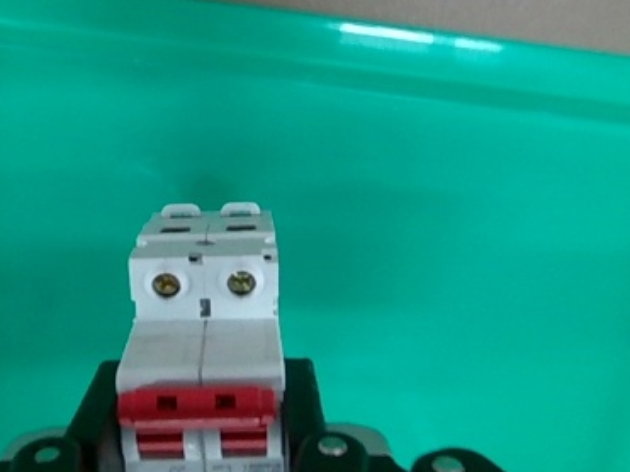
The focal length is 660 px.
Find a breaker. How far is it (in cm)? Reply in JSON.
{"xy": [201, 377], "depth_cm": 13.8}
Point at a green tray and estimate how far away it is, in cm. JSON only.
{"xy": [534, 238], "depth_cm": 23.3}
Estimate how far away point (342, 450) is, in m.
0.114
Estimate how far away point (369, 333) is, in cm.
24.4
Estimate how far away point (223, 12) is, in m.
0.190
